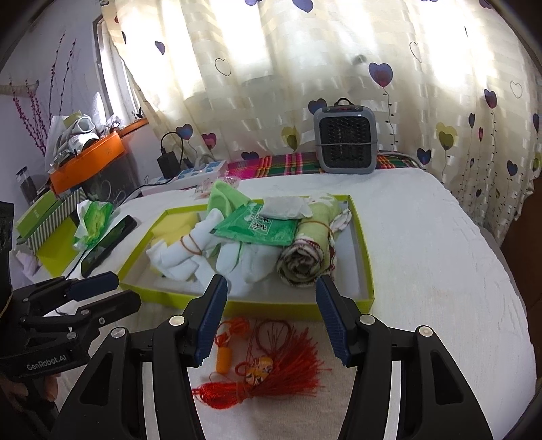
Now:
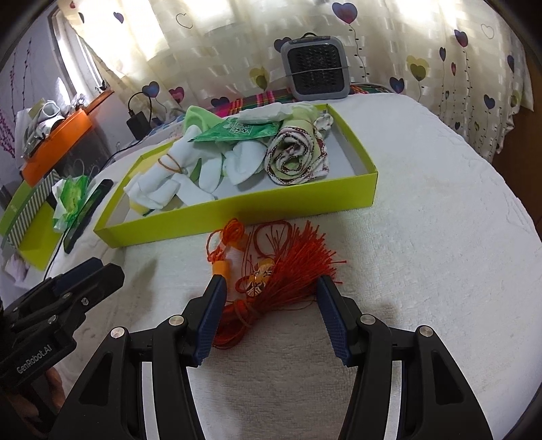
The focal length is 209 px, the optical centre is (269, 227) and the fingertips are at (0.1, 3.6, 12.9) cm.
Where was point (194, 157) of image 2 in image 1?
[214, 242]
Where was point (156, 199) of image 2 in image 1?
[175, 275]
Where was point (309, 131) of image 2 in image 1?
[322, 242]
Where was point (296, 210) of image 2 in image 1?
[297, 317]
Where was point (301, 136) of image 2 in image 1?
[313, 250]
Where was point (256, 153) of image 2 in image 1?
[271, 255]
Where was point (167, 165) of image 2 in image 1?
[189, 247]
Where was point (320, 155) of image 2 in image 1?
[329, 266]
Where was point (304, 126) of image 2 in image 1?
[318, 235]
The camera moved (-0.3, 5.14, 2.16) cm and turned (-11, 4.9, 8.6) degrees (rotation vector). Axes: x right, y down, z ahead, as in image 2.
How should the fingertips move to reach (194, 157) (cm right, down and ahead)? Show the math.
Same point in image 1: (214, 242)
Lens distortion: too large to triangulate
Depth ≈ 17.7 cm
Right of the camera ≈ -6.9 cm
Down from the camera ≈ -6.5 cm
From the fingertips = (right, down, depth) - fingertips = (-6.9, -6.5, 17.7) - (0.1, 3.6, 12.9) = (-7.0, -10.1, 4.8) cm
Between the fingers? no
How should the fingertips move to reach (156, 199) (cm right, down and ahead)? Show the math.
Same point in image 1: (175, 275)
Lens distortion: too large to triangulate
Depth ≈ 16.8 cm
Right of the camera ≈ -10.3 cm
Down from the camera ≈ -2.5 cm
From the fingertips = (right, down, depth) - fingertips = (-10.3, -2.5, 16.8) - (0.1, 3.6, 12.9) = (-10.4, -6.1, 3.9) cm
Between the fingers? no
